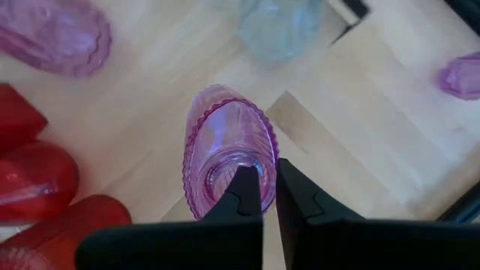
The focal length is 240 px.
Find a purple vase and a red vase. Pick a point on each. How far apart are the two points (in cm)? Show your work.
Purple vase: at (55, 37), depth ~ 17.0 cm
Red vase: at (39, 169), depth ~ 18.4 cm
Gap across the image ~ 9.9 cm
Depth gap = 18.4 - 17.0 = 1.4 cm
Total distance = sqrt(gap across the image**2 + depth gap**2) = sqrt(9.9**2 + 1.4**2) = 10.0 cm
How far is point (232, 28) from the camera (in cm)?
21.8
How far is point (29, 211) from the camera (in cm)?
17.6
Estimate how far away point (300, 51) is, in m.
0.217
